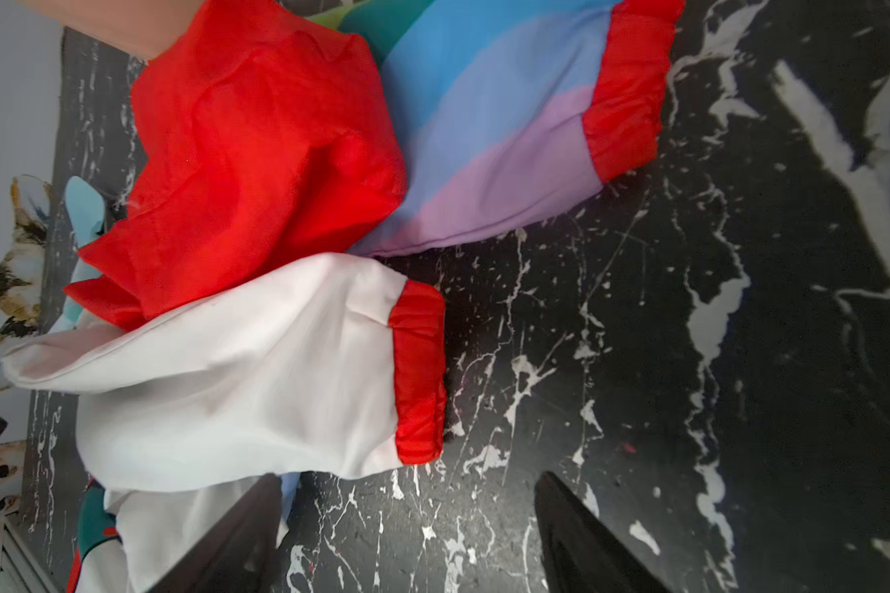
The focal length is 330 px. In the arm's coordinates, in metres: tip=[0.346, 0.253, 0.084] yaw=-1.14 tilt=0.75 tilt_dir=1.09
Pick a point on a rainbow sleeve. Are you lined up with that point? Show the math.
Rainbow sleeve: pixel (503, 129)
Spot straight below the gripper: (484, 431)
Gap right in the picture ≈ 0.019 m
Gap up in the picture ≈ 0.117 m
Picture right, in the arm's axes = (cos(yaw), sin(yaw)) = (cos(-1.14), sin(-1.14)) = (0.418, -0.909)
Picture up, in the arm's axes = (-sin(yaw), cos(yaw)) = (0.909, 0.418)
Move = gap right × picture right + gap up × picture up = 0.019 × (0.418, -0.909) + 0.117 × (0.909, 0.418) = (0.114, 0.032) m
New position = tip + move = (0.346, 0.253) + (0.114, 0.032) = (0.460, 0.285) m
Length of the move = √(0.114² + 0.032²) = 0.118 m
Lined up (within 0.02 m)? 0.118 ≥ 0.02, so no
